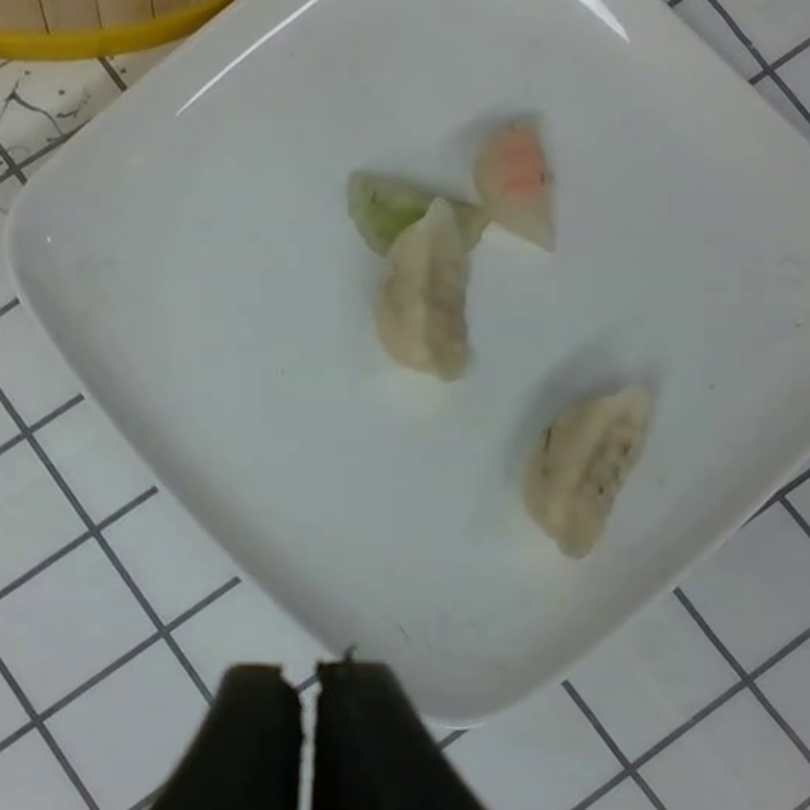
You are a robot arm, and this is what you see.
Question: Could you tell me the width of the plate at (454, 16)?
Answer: The plate at (454, 16) has a width of 23.4 centimetres.

